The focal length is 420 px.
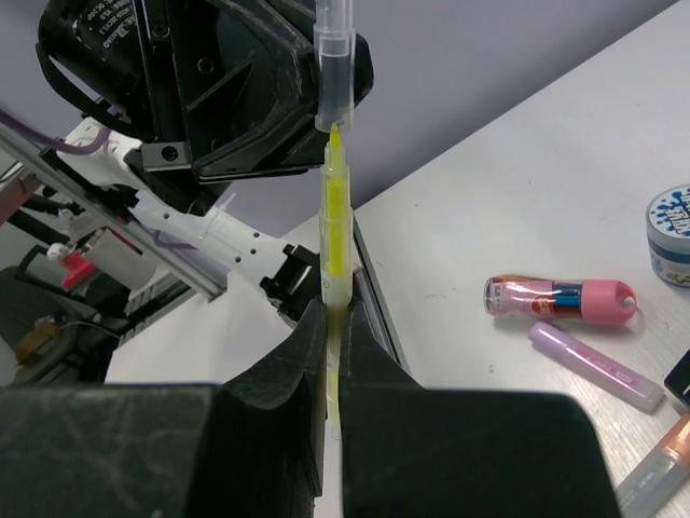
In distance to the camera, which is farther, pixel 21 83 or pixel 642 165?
pixel 21 83

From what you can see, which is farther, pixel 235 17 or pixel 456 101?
pixel 456 101

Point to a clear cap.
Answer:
(335,65)

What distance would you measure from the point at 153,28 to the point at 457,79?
2.016ft

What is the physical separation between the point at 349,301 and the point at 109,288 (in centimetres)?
178.8

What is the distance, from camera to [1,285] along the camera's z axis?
2.162 metres

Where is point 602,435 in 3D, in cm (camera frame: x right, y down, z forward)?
(20.6, 14.9, 34.7)

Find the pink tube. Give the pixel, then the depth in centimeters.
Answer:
[561, 299], 39.9 centimeters

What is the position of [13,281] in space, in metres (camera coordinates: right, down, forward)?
(-1.793, 0.133, 2.199)

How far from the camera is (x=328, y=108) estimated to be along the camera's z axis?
0.339ft

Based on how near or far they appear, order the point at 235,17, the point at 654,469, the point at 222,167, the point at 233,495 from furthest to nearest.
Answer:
the point at 654,469 → the point at 222,167 → the point at 235,17 → the point at 233,495

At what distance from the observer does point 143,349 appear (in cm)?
84.4

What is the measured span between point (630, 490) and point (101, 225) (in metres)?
1.038

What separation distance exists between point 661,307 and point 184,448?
0.460 m

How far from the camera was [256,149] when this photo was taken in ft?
0.442

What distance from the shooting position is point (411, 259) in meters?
0.598

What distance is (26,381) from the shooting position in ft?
6.791

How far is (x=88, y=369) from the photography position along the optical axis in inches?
102.33

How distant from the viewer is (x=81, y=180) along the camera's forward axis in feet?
1.520
